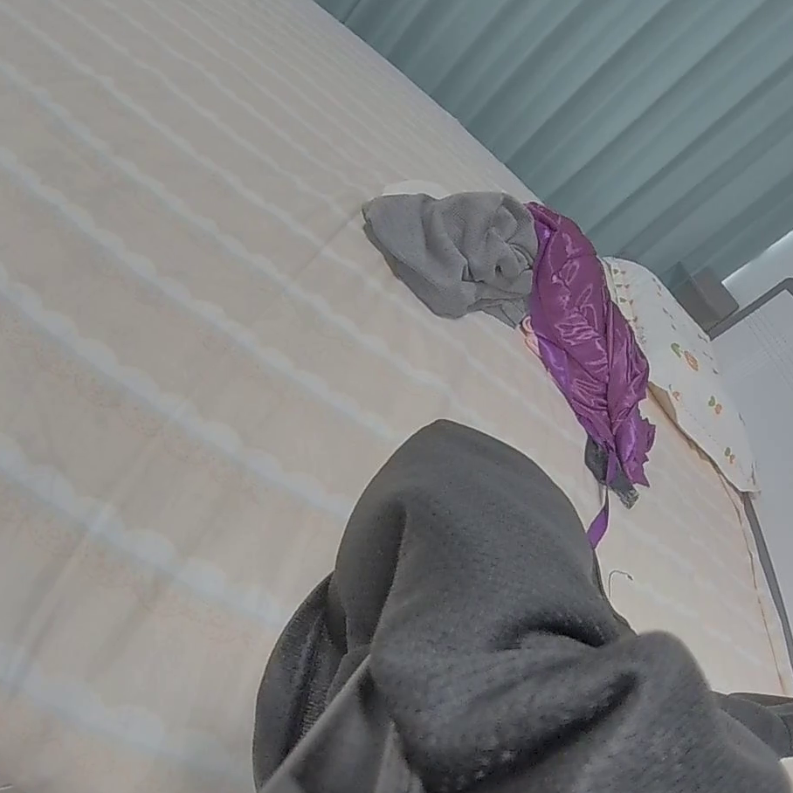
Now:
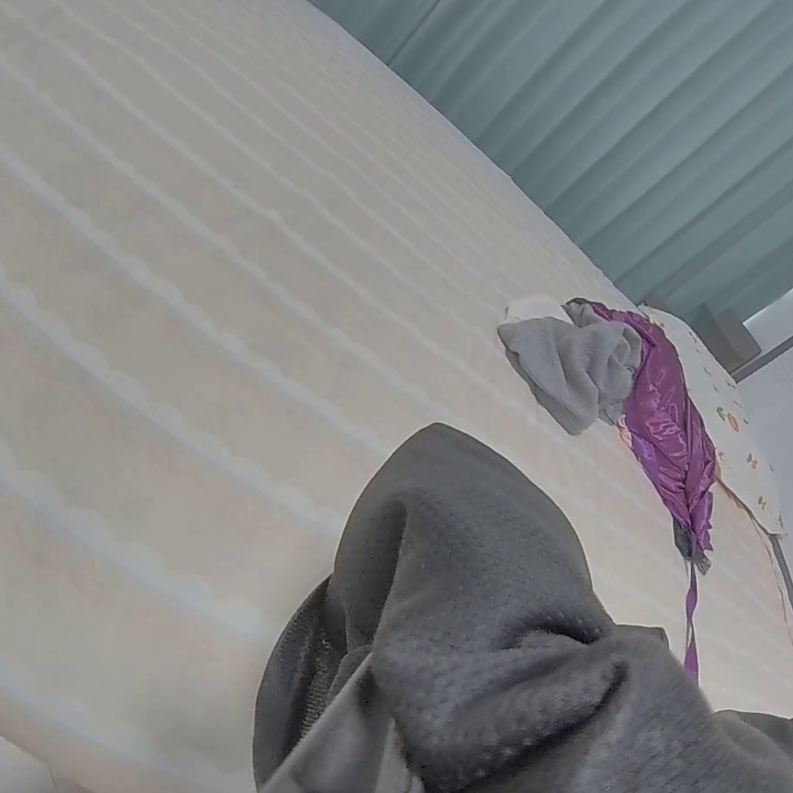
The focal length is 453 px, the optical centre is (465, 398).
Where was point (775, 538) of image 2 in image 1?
[746, 496]
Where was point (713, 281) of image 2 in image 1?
[688, 238]
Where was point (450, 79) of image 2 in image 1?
[404, 35]
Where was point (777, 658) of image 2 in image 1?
[739, 627]
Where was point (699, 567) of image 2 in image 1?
[618, 495]
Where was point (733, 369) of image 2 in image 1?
[708, 326]
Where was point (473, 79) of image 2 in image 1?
[429, 34]
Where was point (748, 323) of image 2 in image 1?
[727, 282]
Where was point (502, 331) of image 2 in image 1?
[366, 207]
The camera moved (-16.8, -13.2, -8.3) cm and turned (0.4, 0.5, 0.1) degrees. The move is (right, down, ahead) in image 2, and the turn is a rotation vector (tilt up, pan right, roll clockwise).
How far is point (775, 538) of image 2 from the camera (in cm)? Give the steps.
In image 1: (746, 496)
Lens distortion: too large to triangulate
Estimated depth ≈ 102.6 cm
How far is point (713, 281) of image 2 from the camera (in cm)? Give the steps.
In image 1: (688, 238)
Lens distortion: too large to triangulate
Estimated depth ≈ 167.9 cm
